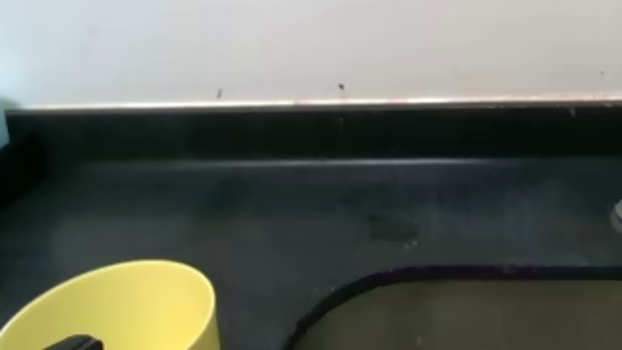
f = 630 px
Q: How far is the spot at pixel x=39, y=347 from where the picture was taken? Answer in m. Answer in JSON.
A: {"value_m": 0.261}
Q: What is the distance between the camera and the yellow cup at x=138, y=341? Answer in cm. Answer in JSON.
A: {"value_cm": 29.4}
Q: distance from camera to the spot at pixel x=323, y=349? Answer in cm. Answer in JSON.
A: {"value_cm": 37.0}
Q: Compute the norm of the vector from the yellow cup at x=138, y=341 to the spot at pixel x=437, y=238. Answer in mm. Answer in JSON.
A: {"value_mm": 208}
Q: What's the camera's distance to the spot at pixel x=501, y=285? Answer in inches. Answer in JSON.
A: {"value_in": 15.0}
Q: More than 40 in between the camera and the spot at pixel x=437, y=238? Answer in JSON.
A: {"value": false}
